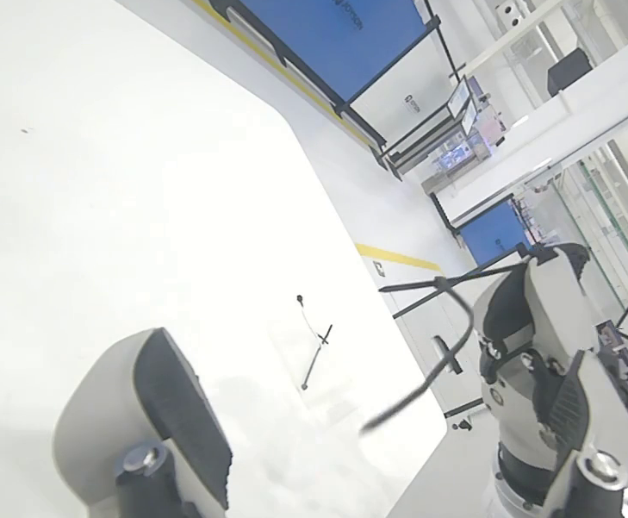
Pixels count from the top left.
[request] The surface at [425, 41] to the surface at [604, 34], how far? Answer in m. No need to be exact.
[reply] Roughly 2.2 metres in a straight line.
[request] Is the surface at [486, 139] nearer the camera than the surface at [59, 505], or is it the reverse?
[reply] Going with the surface at [59, 505].
[request] Check the photo: how much farther is the surface at [525, 163] than the surface at [110, 61]? Answer in m. No need to be exact.
[reply] 2.6 metres more distance.
[request] depth of the surface at [288, 308]
Answer in m. No need to be exact.
[reply] The surface at [288, 308] sits about 0.4 metres away.
[request] Roughly how far is the surface at [525, 163] from the surface at [288, 308] in the actual scene? Answer in m. No need to be exact.
[reply] It's about 3.2 metres.
[request] which of the surface at [604, 34] and the surface at [425, 41] does the camera see from farther away
[reply] The surface at [604, 34] is the farther one.
